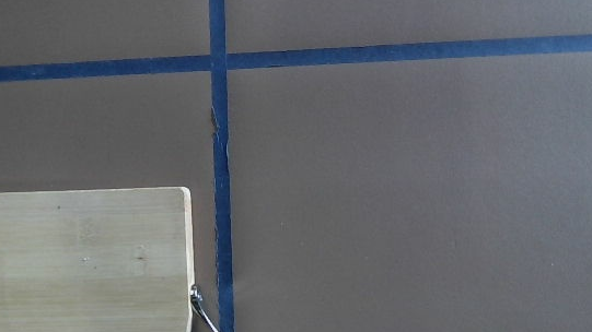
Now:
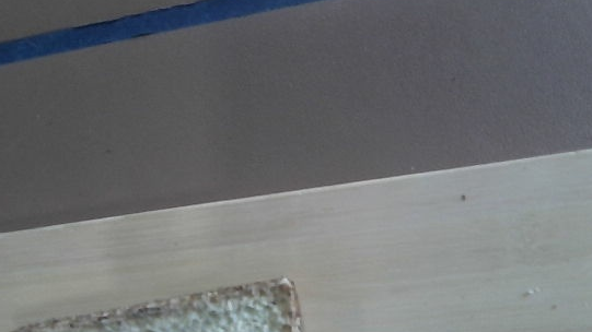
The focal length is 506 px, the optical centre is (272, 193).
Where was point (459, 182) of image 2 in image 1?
[58, 199]
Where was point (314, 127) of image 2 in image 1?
[1, 156]
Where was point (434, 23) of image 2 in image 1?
[71, 105]
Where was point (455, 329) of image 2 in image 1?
[48, 274]
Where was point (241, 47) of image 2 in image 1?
out of view
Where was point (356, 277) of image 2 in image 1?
[2, 244]
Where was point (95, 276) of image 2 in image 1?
out of view
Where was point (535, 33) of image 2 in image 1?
[121, 118]
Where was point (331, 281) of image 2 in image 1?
out of view
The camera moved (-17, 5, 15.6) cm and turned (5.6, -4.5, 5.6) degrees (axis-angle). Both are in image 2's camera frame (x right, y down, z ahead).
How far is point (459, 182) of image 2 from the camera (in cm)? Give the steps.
Same point in image 1: (58, 199)
Lens distortion: small
With the camera's turn undone = (58, 199) rotated by (-5.6, 4.5, -5.6) degrees = (106, 266)
Disparity in x = 106 - 459 = -353 px
Pixels from centre = 106 - 272 = -166 px
Depth = (focal length * move right - pixels from centre * move ahead) / disparity = (506 * (-17) - (-166) * 15.6) / (-353) = (-8602 - (-2589.6)) / (-353) = -6012.4 / (-353) = 17.0 cm
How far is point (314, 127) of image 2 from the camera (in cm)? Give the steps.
Same point in image 1: (1, 156)
Lens distortion: small
With the camera's turn undone = (1, 156) rotated by (-5.6, 4.5, -5.6) degrees = (50, 230)
Disparity in x = 50 - 314 = -264 px
Pixels from centre = 50 - 272 = -222 px
Depth = (focal length * move right - pixels from centre * move ahead) / disparity = (506 * (-17) - (-222) * 15.6) / (-264) = (-8602 - (-3463.2)) / (-264) = -5138.8 / (-264) = 19.5 cm
